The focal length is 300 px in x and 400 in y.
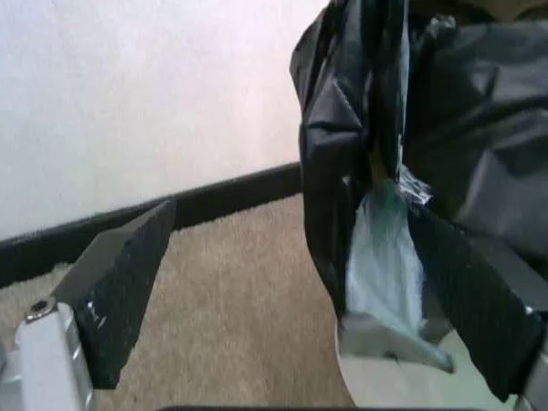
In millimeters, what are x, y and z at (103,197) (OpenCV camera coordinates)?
(-249, -8, 426)

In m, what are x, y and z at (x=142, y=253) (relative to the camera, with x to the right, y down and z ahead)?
(-0.044, 0.012, 0.099)

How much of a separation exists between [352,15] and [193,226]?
42.5 centimetres

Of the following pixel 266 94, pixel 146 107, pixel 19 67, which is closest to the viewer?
pixel 19 67

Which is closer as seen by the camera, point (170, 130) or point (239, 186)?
point (170, 130)

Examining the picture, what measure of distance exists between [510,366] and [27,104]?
45.9cm

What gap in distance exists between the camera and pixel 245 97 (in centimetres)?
47.4

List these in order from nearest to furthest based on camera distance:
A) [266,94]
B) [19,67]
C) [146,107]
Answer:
[19,67] → [146,107] → [266,94]

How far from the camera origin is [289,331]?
0.381 metres

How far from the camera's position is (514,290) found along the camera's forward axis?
7.7cm

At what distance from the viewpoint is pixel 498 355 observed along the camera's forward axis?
8.1cm

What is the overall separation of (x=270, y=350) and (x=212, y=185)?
237 millimetres

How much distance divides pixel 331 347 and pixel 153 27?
37.9 cm

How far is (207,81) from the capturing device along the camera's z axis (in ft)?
1.431

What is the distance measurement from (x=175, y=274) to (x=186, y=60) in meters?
0.229

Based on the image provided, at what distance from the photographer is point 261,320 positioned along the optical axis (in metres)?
0.389

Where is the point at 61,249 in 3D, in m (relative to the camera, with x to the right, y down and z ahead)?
(-0.305, 0.048, 0.416)

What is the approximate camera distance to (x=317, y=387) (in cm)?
33.1

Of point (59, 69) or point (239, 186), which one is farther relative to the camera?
point (239, 186)

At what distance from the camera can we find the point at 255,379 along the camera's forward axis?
0.332 meters

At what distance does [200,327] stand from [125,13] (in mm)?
305

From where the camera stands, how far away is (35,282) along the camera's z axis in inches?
15.77
